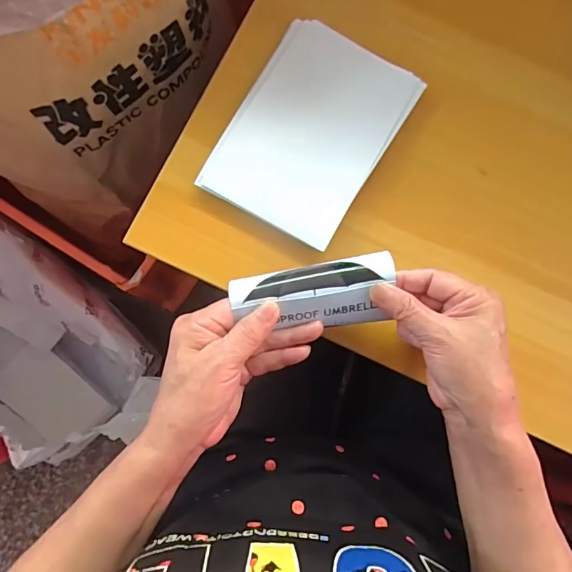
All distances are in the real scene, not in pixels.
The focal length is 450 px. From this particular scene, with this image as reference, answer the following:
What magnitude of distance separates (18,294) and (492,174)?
0.75 metres

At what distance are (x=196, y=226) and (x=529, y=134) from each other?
31.1 centimetres

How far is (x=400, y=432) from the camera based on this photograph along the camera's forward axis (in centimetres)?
43.0

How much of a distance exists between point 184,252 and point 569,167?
1.171 feet

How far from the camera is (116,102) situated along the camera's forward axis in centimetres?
48.5

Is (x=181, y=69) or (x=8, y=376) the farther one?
(x=8, y=376)

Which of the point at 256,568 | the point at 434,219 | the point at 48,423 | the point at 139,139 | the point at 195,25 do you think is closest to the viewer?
the point at 256,568

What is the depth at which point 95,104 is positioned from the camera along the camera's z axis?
0.47 metres

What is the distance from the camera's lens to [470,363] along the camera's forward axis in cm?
28.4

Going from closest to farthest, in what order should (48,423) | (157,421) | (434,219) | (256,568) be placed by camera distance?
(256,568) < (157,421) < (434,219) < (48,423)

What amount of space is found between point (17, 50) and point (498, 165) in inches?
17.64

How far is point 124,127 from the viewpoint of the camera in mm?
526

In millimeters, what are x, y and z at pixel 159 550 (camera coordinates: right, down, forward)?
(-69, 144, 242)

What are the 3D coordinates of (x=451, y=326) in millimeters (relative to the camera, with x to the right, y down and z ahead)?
(109, 27, 294)

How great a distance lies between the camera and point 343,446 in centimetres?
43.0

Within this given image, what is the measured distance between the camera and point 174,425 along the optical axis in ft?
0.94

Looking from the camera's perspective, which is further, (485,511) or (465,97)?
(465,97)

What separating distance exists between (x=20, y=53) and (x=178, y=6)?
0.504 feet

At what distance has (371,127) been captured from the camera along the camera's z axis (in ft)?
1.28

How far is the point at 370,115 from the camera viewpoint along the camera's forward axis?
39.1cm

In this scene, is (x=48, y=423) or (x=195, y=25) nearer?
(x=195, y=25)

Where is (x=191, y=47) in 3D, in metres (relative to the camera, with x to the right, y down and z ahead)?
(-0.106, -0.266, 0.497)

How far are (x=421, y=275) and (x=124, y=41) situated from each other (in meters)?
0.36
